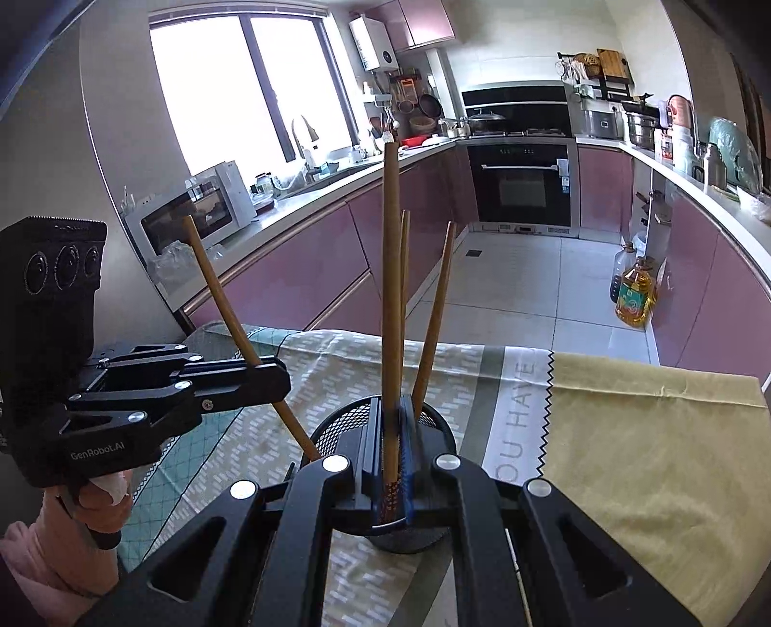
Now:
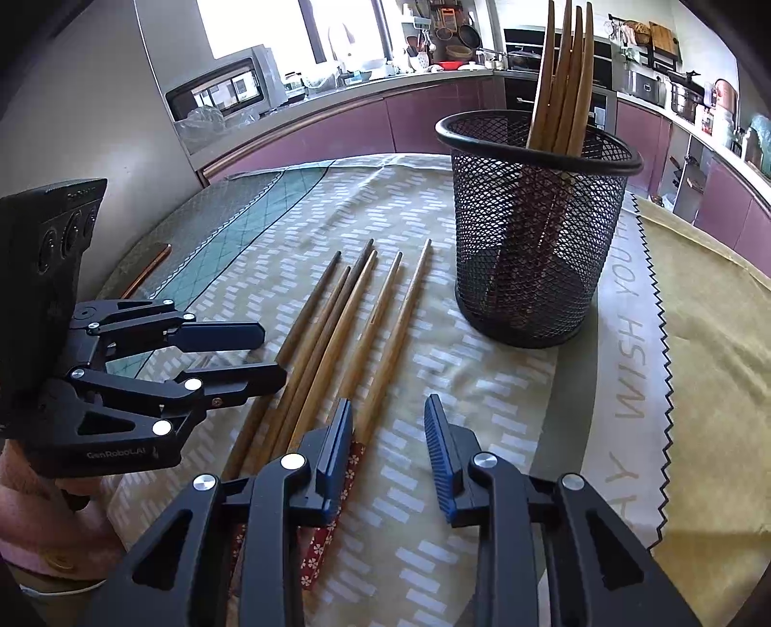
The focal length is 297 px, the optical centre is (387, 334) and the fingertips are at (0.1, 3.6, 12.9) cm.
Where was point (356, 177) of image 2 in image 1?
[301, 365]
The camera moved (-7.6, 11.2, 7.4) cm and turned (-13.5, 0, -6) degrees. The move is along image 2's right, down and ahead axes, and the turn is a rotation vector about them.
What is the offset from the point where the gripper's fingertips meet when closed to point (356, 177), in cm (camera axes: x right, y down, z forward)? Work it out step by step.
In image 1: (301, 365)
Lens distortion: too large to triangulate
Depth ≈ 29.1 cm
Right of the camera ≈ -3.4 cm
Down from the camera ≈ -17.1 cm
From the fingertips = (right, down, depth) - fingertips = (-3.4, -17.1, 29.1) - (0.1, 3.6, 12.9) = (-3.5, -20.7, 16.2) cm
Would closing now pinch that exact spot? no
